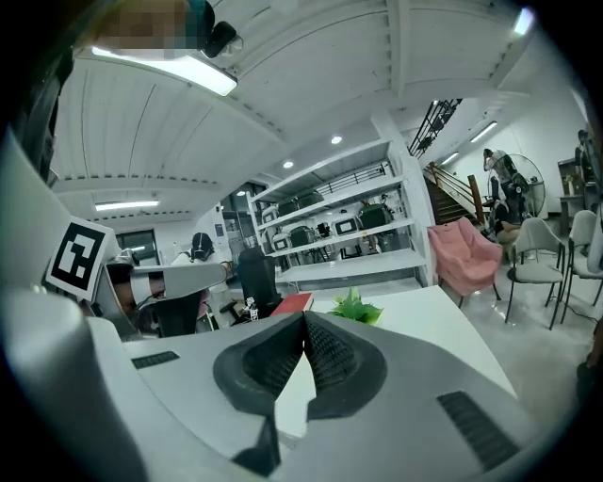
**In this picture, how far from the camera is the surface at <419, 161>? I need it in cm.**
473.5 cm.

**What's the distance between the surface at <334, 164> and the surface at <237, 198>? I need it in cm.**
594.8 cm.

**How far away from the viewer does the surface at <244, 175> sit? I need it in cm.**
270.6 cm.

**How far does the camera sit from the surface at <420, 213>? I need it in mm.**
1369 mm.

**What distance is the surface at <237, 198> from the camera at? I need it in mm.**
6170 mm.

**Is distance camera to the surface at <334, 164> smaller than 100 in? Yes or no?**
Yes.

